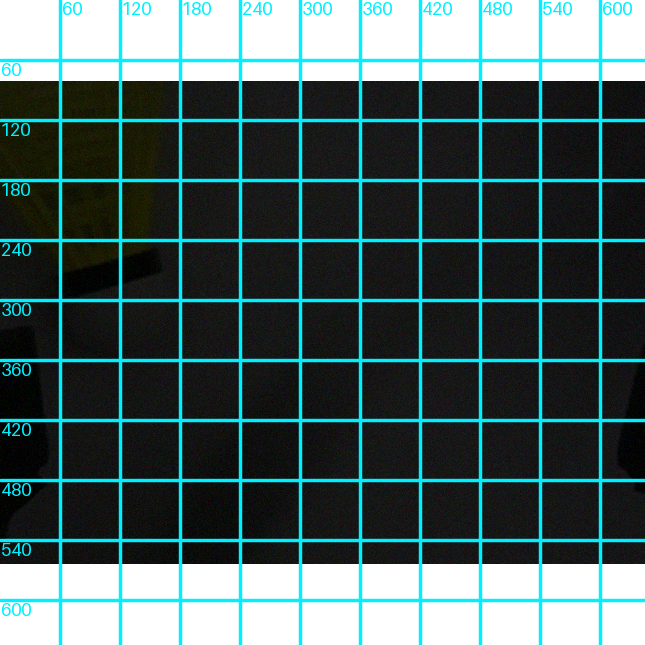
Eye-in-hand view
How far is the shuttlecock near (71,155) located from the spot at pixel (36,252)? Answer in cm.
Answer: 4.3
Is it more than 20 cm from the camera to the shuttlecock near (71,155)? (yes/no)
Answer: No.
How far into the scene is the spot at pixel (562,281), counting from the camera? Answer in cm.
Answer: 19.7
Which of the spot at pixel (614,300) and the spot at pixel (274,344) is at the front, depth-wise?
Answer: spot at pixel (274,344)
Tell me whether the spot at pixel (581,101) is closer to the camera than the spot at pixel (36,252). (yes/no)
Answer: No.
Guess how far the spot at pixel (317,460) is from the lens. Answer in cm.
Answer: 16.6
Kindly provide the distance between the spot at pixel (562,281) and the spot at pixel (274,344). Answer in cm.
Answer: 9.8
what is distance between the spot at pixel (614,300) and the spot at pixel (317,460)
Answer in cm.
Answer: 11.3
